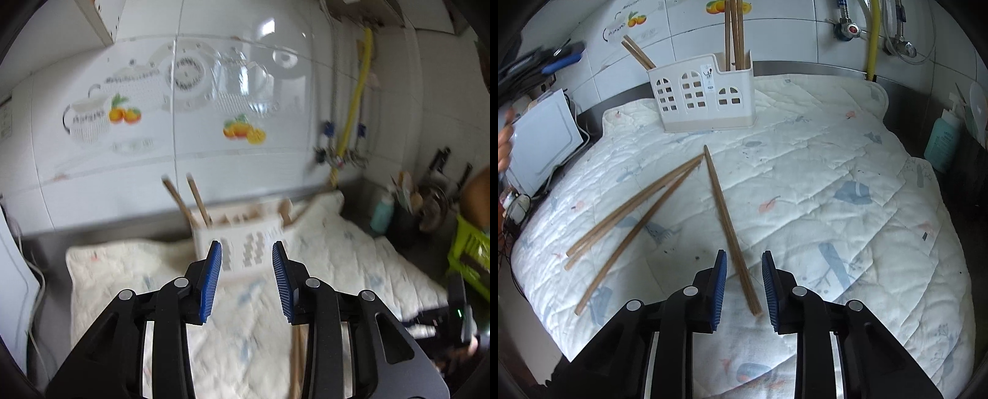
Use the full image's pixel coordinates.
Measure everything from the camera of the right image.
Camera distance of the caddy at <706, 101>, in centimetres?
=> 28.2
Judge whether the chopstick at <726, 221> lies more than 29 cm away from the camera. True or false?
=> false
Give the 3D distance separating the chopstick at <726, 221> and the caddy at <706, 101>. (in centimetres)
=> 22.9
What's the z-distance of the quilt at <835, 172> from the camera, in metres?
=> 0.204
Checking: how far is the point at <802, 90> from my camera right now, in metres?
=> 0.320
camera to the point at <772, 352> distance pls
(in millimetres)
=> 94
